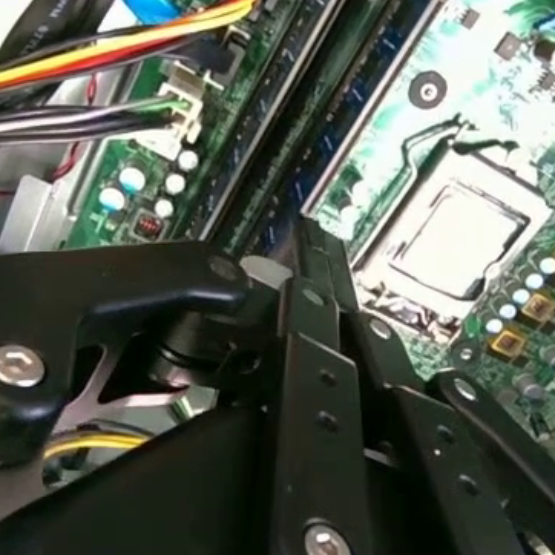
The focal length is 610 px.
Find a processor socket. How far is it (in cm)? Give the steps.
Position in the image: (469, 215)
Opposite edges: (407, 298), (503, 171)
Apparent size = sqrt((503 - 407)^2 + (298 - 171)^2) = 159 px
Real size: about 5.4 cm
Distance from the camera = focal length * real size / apparent size = 610 * 5.4 / 159 = 20.7 cm
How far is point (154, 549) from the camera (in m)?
0.064
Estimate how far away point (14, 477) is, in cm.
7.2
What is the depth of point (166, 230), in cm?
20.0
